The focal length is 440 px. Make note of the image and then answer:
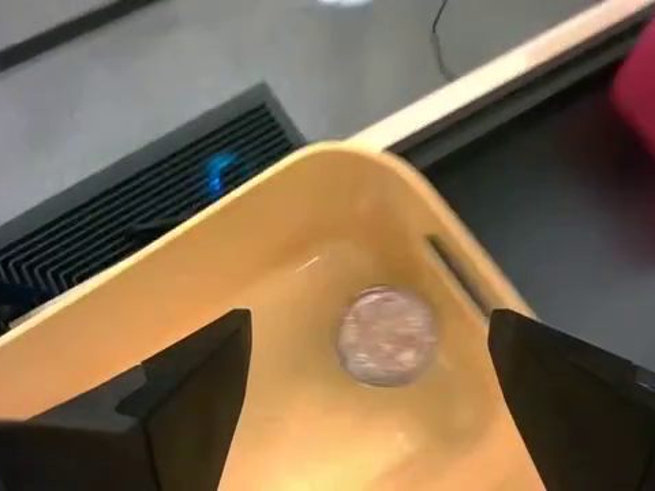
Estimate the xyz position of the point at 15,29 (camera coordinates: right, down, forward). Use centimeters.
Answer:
(-78.1, -54.2, 111.0)

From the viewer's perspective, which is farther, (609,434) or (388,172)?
(388,172)

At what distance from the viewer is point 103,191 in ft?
2.470

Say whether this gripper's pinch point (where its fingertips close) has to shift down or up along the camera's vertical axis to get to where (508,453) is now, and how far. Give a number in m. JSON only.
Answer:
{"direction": "down", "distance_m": 0.063}

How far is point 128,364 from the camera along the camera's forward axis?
0.659 ft

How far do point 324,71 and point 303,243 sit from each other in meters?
0.897

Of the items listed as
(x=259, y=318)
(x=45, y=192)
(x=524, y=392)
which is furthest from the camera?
(x=45, y=192)

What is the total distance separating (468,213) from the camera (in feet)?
0.763

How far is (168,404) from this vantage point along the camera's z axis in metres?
0.064

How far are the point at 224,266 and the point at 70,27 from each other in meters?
1.217

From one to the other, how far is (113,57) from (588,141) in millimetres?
1112

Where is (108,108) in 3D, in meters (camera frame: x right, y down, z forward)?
(-0.500, -0.313, 1.012)

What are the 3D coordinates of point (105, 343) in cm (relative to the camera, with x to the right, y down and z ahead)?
(-8.7, 3.8, 17.4)

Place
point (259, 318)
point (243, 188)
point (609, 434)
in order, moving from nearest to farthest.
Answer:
point (609, 434)
point (243, 188)
point (259, 318)

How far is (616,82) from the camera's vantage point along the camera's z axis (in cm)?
24.5

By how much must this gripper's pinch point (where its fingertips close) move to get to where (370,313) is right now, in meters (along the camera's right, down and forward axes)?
(0.004, 0.005, 0.054)

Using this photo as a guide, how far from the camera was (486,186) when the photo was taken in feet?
0.776

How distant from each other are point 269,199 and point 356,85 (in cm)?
91.7

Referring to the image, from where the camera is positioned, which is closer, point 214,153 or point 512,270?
point 512,270

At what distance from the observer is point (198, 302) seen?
0.197 m

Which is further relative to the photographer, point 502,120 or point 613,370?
point 502,120

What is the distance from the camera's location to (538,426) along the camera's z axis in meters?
0.085

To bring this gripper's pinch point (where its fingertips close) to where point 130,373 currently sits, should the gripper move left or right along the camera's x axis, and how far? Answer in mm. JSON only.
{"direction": "left", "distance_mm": 44}

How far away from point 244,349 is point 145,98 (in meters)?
1.061

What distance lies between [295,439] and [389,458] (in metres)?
0.044

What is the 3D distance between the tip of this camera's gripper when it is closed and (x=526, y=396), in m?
0.037

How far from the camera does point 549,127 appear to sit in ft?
0.803
